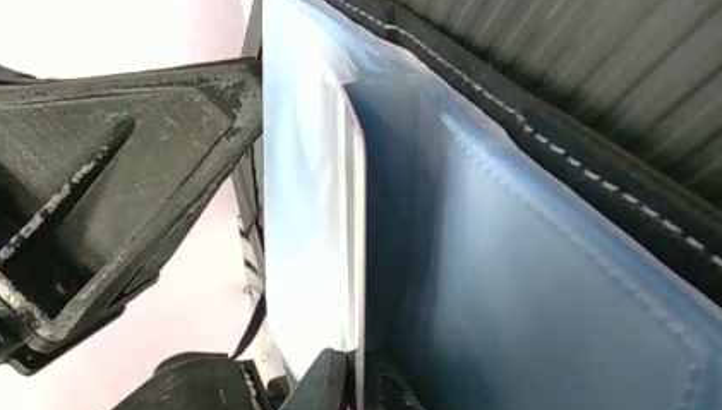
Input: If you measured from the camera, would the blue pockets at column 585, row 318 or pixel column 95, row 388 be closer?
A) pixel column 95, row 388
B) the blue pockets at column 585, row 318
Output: B
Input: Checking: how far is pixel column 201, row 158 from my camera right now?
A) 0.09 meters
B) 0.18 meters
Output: B
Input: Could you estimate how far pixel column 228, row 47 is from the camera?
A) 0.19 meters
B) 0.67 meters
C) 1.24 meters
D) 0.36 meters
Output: B
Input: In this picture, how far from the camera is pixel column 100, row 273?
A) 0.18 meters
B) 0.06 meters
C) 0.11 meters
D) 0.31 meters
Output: A
